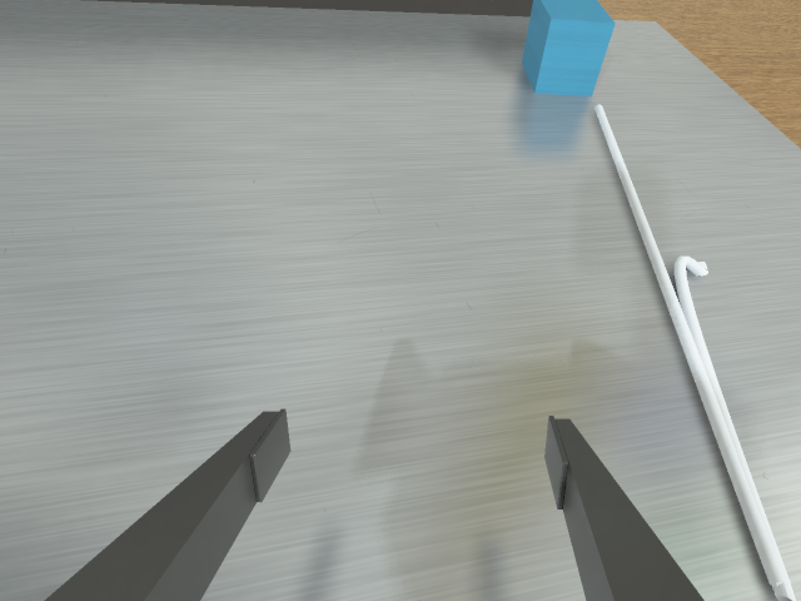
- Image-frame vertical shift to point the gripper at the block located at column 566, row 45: up
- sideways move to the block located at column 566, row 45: right: 8.2 centimeters
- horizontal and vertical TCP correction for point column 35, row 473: left: 12.6 centimeters, down: 3.3 centimeters
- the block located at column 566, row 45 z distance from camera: 32.0 centimeters
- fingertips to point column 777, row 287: 21.8 centimeters
